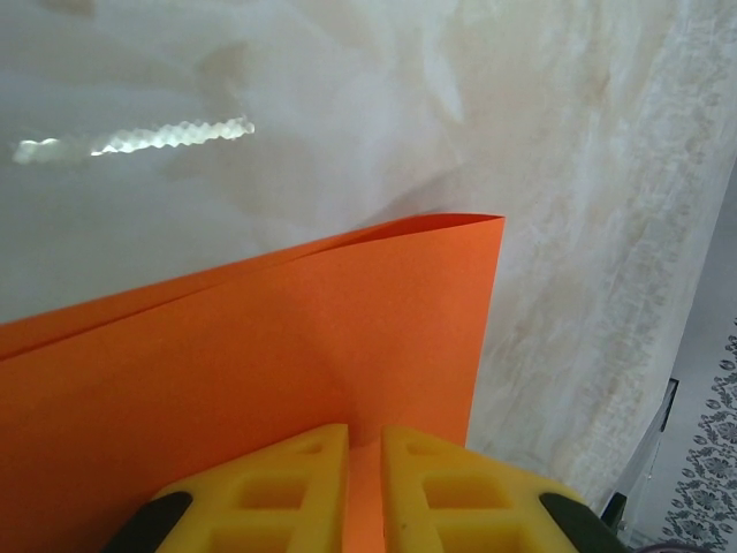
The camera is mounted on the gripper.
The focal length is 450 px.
What distance is the point at [133, 422] from the camera at? I need it in centimetres. Answer in a sentence. That's 6.0 cm.
Need to know how much deeper the point at [679, 244] is than the point at [294, 104]. I need it in centimetres. Answer in a sentence. My estimate is 26.4 cm.
What is the Euclidean distance between the point at [50, 370] and the point at [285, 219]? I need it in centimetres. Answer in a sentence. My estimate is 3.6 cm.
Judge whether the point at [422, 111] lies more than 20 cm away from the camera. No.
Using depth, how far is the point at [679, 244] from the point at [614, 309]? I need it in centimetres. Tell me briefly. Close to 14.3 cm.
So how far away from us is the point at [50, 370] in this picture? I need it in centimetres. Tell me briefly. Approximately 5.1 cm.
Find the difference in distance from the camera, the point at [614, 309] versus the point at [285, 219]. I need it in centimetres. Answer in a sentence. The gap is 16.7 cm.
